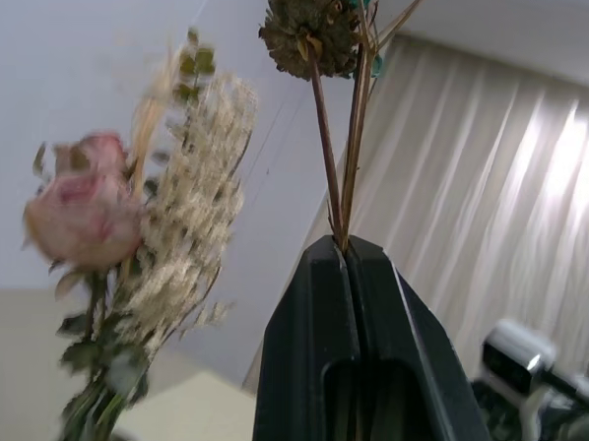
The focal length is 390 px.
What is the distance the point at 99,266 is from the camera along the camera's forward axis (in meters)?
0.166

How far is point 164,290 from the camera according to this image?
6.92 inches

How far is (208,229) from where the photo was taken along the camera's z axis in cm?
18.8

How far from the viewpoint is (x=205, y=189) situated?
0.610 feet

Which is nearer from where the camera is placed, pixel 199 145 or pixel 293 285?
pixel 293 285

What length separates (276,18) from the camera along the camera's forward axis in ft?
0.357

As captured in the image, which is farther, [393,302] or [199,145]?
[199,145]

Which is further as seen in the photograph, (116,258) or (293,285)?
(116,258)

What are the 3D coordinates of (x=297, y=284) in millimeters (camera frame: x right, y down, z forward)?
(1, 12, 73)

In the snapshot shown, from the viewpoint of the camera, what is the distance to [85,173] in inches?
6.60

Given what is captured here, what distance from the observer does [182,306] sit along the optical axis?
0.185 metres

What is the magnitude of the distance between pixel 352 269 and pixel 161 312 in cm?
13.0

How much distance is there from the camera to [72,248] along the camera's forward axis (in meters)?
0.159

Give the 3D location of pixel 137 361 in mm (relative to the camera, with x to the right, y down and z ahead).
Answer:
(-71, 64, 177)

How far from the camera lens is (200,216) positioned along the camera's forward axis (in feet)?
0.602

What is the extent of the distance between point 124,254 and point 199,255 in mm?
34

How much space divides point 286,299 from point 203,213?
0.122m

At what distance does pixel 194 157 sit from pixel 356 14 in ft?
0.340

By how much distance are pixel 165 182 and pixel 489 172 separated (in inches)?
64.89

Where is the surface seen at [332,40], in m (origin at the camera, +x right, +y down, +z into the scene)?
(0.010, -0.050, 0.107)
